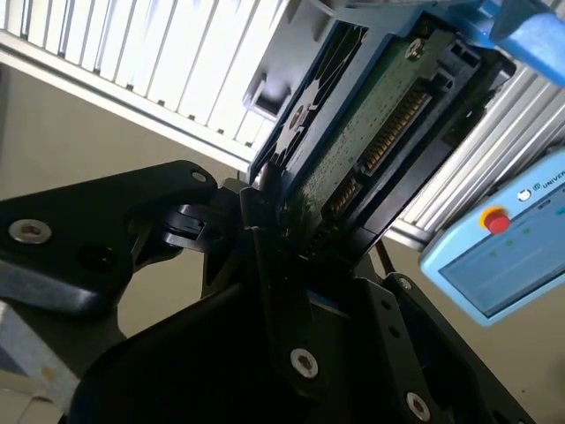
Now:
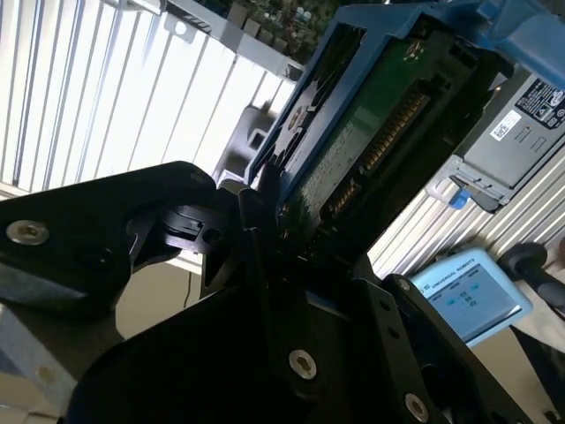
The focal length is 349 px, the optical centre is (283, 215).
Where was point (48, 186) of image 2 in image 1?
[67, 41]
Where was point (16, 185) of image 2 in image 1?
[25, 39]
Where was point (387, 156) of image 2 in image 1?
moved
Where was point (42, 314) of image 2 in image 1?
on the gripper
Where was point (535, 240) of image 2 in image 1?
out of view
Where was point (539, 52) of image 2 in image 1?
moved
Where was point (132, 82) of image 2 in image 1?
out of view
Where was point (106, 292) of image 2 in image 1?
on the gripper
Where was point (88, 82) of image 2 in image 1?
out of view
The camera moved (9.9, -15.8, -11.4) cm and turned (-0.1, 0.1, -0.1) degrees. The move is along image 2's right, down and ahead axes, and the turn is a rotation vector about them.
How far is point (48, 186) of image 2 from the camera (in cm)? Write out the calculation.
Match in image 1: (67, 41)
Lens distortion: small
With the camera's turn undone = (67, 41) rotated by (0.1, -0.1, 0.1) degrees = (66, 40)
Disparity in y = 40 - 186 = -146 px
Pixels from centre = 40 - 215 = -175 px
Depth = (focal length × move down - pixels from centre × move ahead) / disparity = (349 × (-15.8) - (-175) × (-11.4)) / (-146) = (-5514.2 - 1995) / (-146) = -7509.2 / (-146) = 51.4 cm
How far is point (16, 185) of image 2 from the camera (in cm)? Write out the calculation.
Match in image 1: (25, 39)
Lens distortion: small
With the camera's turn undone = (25, 39) rotated by (0.1, -0.1, 0.1) degrees = (24, 38)
Disparity in y = 38 - 185 = -147 px
Pixels from centre = 38 - 215 = -177 px
Depth = (focal length × move down - pixels from centre × move ahead) / disparity = (349 × (-15.8) - (-177) × (-11.4)) / (-147) = (-5514.2 - 2017.8) / (-147) = -7532 / (-147) = 51.2 cm
